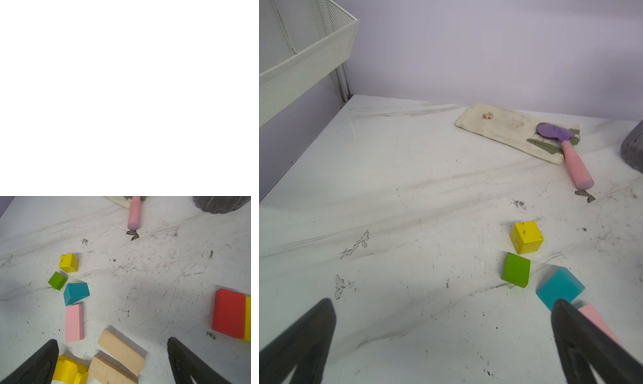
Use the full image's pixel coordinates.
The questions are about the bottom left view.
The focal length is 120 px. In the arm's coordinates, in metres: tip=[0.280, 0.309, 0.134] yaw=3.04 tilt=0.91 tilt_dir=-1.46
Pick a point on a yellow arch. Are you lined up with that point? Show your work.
Yellow arch: at (69, 369)
Going straight down, the gripper lands at: (128, 337)
Offset right in the picture ~ -0.099 m
Offset up in the picture ~ -0.044 m
Picture right, in the arm's axes = (cos(yaw), sin(yaw)) = (cos(3.04), sin(3.04)) = (-0.995, 0.101)
Picture up, in the arm's axes = (-sin(yaw), cos(yaw)) = (-0.101, -0.995)
Move = offset right * picture right + offset up * picture up = -0.099 * (-0.995, 0.101) + (-0.044) * (-0.101, -0.995) = (0.103, 0.034) m
New position = tip + move = (0.280, 0.309) + (0.103, 0.034) = (0.383, 0.343) m
Distance to move = sqrt(0.103**2 + 0.034**2) = 0.108 m
Lined up (within 0.02 m)? 0.108 >= 0.02, so no
